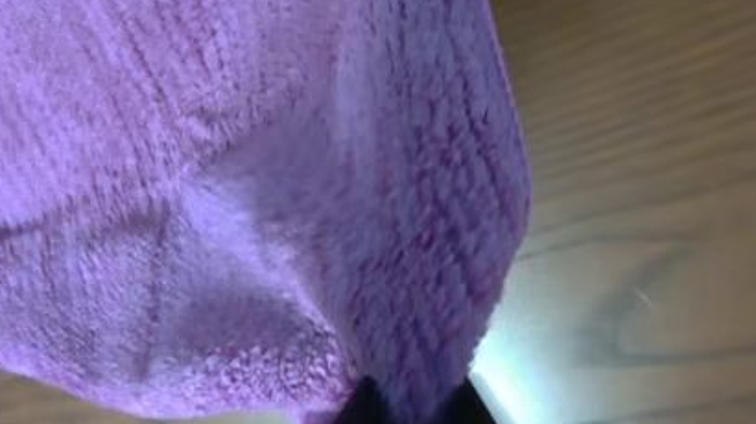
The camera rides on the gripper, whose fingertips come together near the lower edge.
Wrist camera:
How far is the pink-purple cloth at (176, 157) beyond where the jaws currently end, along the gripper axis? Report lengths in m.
0.144

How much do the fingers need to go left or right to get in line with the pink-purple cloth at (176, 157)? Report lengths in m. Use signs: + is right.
-0.091

